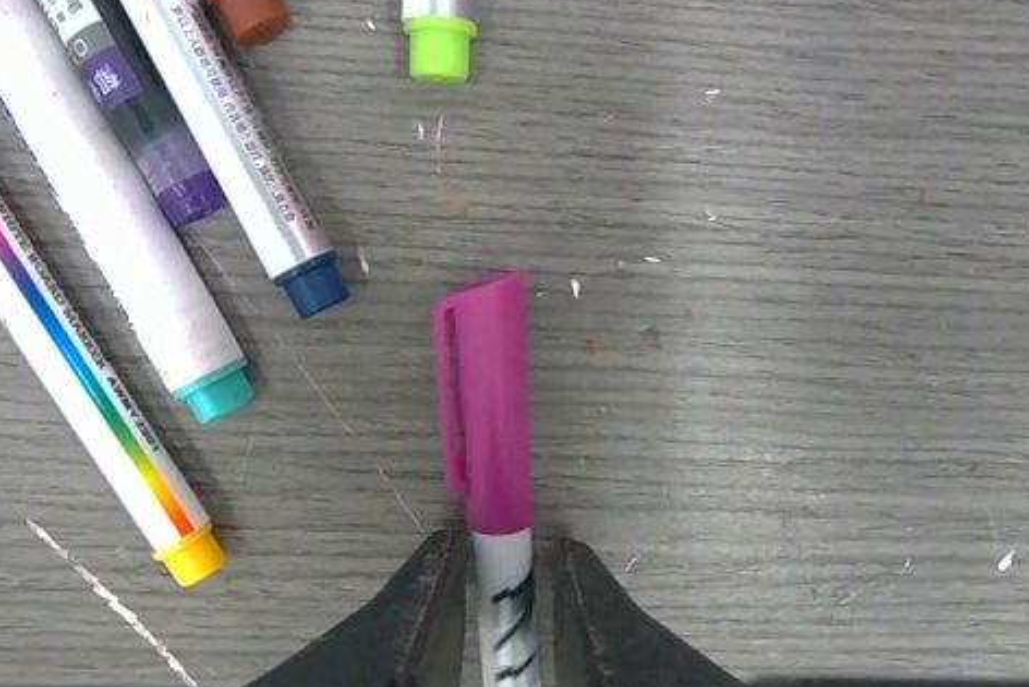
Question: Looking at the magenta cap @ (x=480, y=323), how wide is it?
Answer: A grasp on the magenta cap @ (x=480, y=323) requires a jaw opening of about 0.014 meters.

